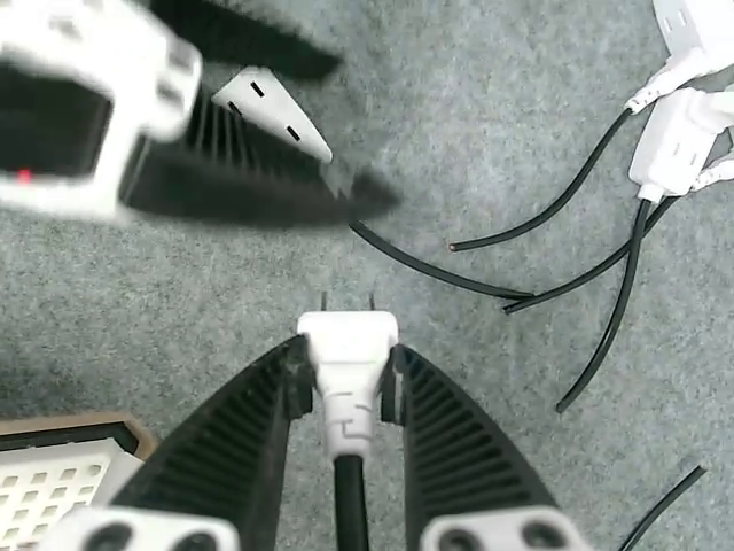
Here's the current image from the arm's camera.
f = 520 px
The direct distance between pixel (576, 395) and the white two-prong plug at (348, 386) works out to 222 millimetres.
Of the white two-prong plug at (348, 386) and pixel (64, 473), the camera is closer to the white two-prong plug at (348, 386).
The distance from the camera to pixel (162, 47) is 95 millimetres.
